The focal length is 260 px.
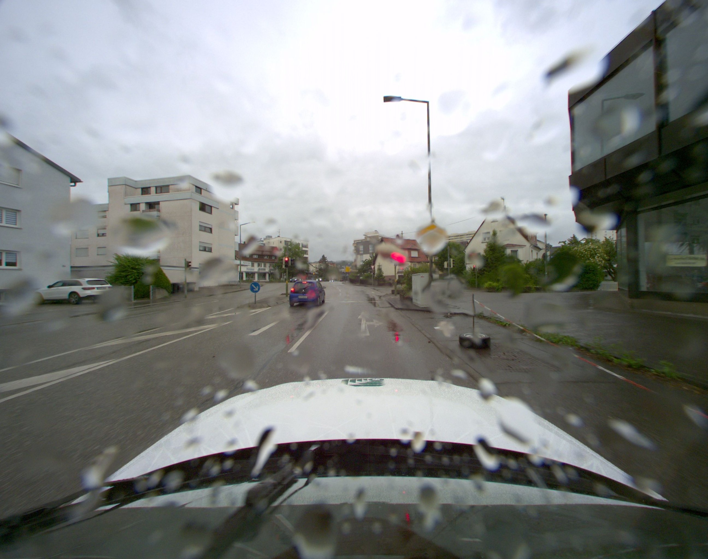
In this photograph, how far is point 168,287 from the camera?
21374 mm

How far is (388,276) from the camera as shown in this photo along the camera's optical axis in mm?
50045

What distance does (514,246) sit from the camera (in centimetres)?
3449

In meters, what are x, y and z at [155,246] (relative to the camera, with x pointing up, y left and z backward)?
(4.30, 28.28, -36.77)

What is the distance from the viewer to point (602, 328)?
604 centimetres

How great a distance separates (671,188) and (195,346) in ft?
41.4

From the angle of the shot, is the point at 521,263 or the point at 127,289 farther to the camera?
the point at 521,263

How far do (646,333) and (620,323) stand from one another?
99 centimetres

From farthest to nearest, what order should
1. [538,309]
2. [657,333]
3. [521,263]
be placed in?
[521,263] → [538,309] → [657,333]

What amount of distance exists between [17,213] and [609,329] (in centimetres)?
3023

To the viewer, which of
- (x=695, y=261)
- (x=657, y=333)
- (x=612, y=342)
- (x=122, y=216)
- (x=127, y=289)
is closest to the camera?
(x=612, y=342)

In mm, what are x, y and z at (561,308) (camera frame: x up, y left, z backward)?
(-1032, -7044, -9228)

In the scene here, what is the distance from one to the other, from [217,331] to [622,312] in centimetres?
1188

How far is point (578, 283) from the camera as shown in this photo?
28.2 meters

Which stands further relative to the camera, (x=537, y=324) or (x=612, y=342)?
(x=537, y=324)

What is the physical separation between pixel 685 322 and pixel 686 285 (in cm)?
222

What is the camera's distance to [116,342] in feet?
21.2

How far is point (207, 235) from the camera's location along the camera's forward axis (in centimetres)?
3785

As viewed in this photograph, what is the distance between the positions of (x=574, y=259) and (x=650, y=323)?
99.7 feet

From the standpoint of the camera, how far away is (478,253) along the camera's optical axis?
125ft

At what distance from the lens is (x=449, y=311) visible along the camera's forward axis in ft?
35.3

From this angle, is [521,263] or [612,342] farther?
[521,263]

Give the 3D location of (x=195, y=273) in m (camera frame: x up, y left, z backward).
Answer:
(0.45, 16.95, -27.42)
